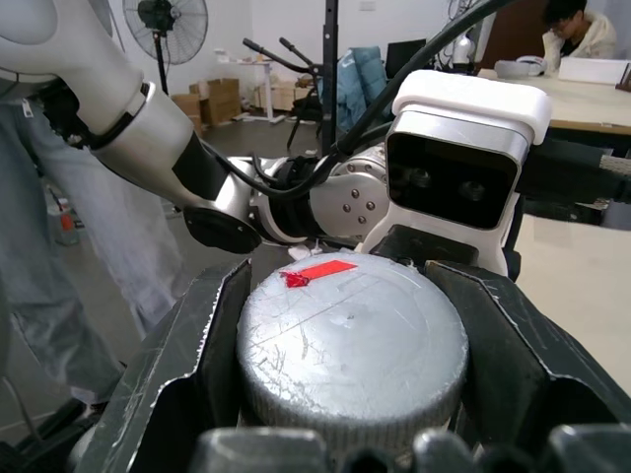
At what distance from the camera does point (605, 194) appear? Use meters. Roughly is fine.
0.12 meters.
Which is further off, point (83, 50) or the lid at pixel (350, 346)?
Point (83, 50).
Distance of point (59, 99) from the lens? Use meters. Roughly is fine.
0.23 meters.
